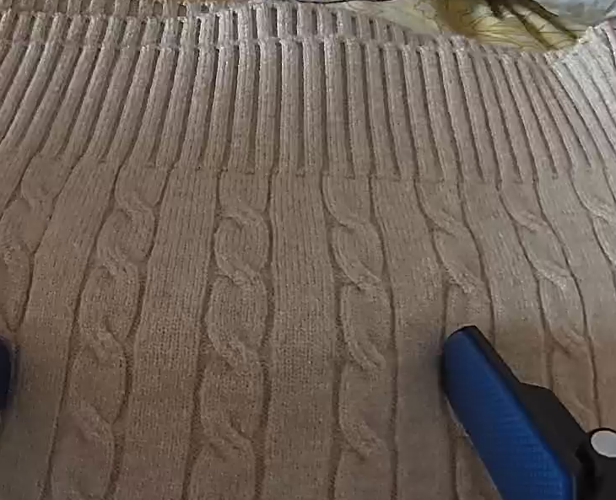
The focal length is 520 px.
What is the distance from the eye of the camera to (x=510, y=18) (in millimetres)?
199

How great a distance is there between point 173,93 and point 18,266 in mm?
69

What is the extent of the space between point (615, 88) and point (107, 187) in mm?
177

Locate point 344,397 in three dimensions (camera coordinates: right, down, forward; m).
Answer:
(0.009, 0.032, 0.110)

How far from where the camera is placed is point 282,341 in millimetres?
114

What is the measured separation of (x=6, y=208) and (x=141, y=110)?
0.161 feet

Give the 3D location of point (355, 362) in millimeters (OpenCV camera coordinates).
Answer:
(11, 25, 114)

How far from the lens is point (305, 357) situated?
0.370 ft

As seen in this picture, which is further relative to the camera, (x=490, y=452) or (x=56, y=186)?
(x=56, y=186)

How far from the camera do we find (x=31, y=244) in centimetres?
11.5

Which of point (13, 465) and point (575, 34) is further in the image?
point (575, 34)

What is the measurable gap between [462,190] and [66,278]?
0.108 metres

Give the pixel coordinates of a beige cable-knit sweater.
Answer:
(229,231)

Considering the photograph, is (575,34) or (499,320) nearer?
(499,320)

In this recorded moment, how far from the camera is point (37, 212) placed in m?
0.120

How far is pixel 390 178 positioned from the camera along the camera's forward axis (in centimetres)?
14.2

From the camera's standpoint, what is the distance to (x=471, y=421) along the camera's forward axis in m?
0.101

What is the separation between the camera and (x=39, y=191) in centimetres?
12.3
